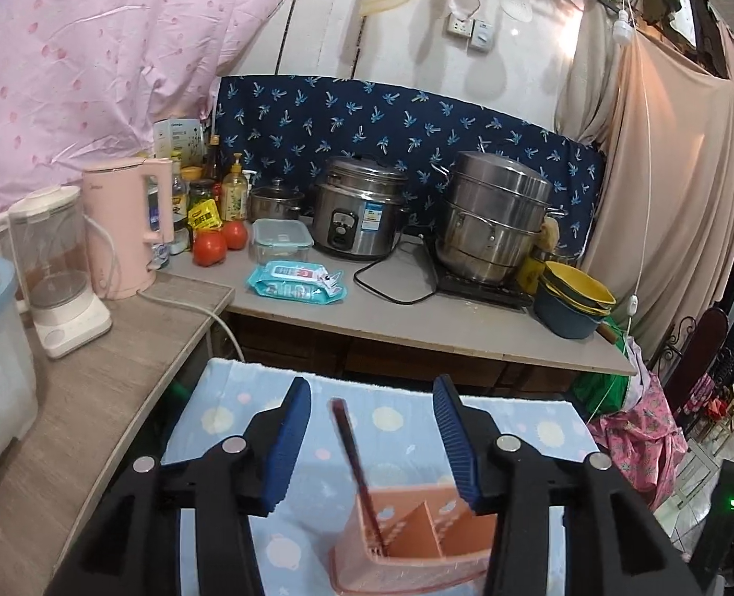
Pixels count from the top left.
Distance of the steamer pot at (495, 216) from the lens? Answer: Approximately 0.726 m.
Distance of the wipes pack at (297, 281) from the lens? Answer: Approximately 0.640 m.
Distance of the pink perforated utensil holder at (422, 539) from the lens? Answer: Approximately 0.207 m.
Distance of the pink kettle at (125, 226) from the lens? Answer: Approximately 0.431 m.
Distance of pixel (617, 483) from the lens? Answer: Approximately 0.052 m.
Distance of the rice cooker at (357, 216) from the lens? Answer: Approximately 0.808 m.
